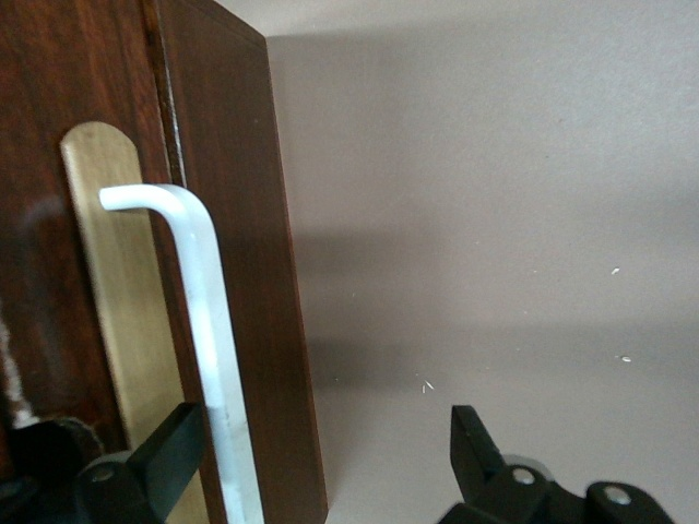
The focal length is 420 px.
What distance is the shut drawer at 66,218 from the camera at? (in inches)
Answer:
Roughly 4.8 inches.
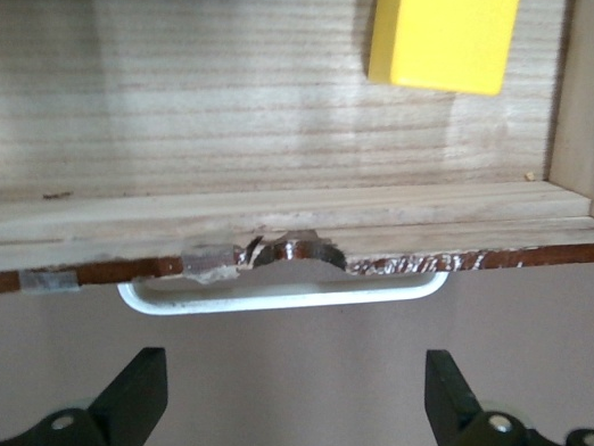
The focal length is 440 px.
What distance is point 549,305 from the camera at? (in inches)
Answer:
Roughly 15.6 inches.
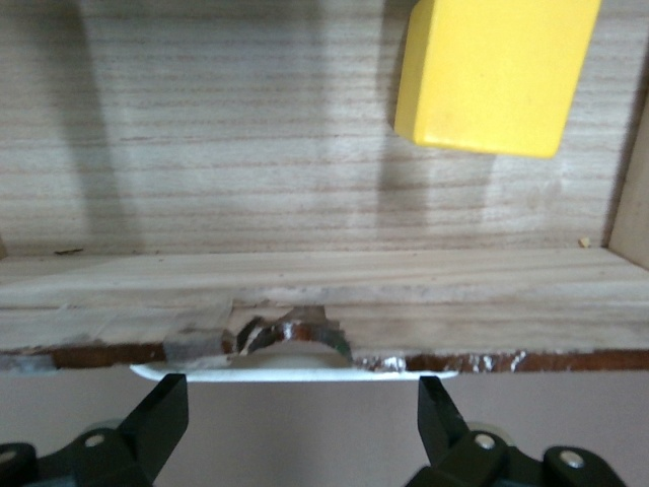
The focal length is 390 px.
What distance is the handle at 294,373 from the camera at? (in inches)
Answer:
Roughly 7.1 inches.
